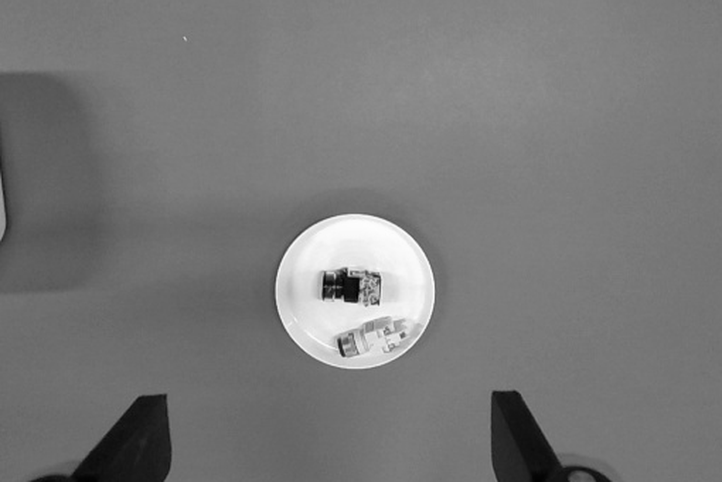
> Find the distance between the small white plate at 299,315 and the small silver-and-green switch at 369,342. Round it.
Straight line: 4 in.
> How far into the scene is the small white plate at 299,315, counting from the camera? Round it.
26 in from the camera.
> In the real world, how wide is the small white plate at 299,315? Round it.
7 in or so.
